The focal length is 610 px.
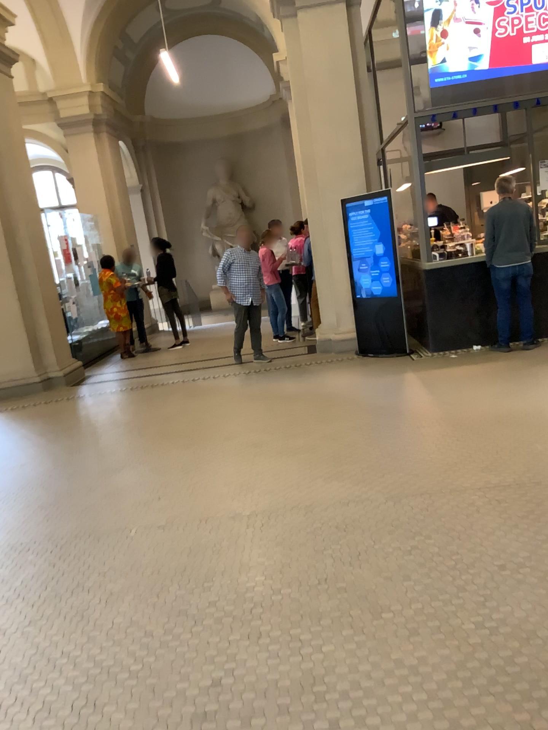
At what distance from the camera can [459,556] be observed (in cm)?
264

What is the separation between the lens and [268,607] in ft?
8.16

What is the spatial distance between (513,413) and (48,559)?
313cm

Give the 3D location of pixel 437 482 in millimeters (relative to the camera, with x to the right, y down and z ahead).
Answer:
(903, 666, 3430)

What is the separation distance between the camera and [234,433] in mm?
4844

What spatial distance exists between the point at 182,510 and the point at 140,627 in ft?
3.57

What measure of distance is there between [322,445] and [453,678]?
239 cm

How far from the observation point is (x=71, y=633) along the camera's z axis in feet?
8.23

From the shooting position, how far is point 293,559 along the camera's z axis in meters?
2.83

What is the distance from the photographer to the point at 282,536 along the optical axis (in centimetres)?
306

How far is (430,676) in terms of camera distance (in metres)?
1.99

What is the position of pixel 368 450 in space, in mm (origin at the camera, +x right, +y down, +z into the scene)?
(618, 582, 4074)

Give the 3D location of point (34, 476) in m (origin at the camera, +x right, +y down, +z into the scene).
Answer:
(-1.76, 0.83, 4.49)

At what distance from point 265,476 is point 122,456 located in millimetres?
1357

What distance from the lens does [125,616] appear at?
8.43ft

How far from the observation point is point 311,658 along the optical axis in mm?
2152

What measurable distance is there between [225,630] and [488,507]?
1444 millimetres
